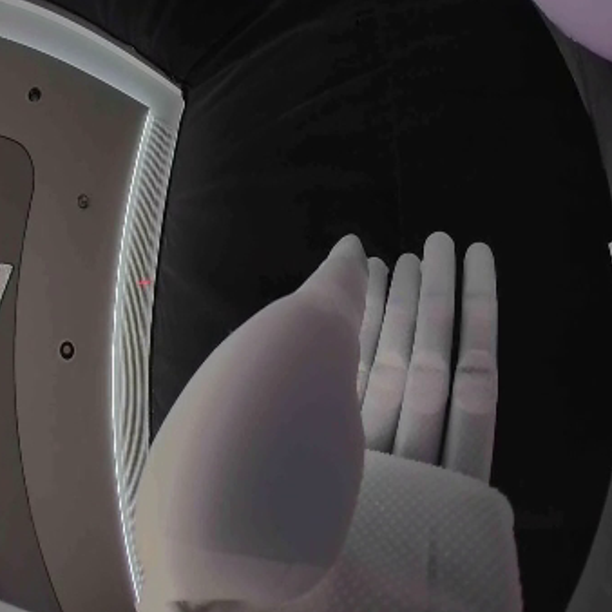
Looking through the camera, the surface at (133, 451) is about 40.7 inches away.
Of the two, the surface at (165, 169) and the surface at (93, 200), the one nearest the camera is the surface at (93, 200).
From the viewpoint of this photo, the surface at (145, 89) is 42.5 inches away.
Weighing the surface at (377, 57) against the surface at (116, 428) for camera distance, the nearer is the surface at (377, 57).
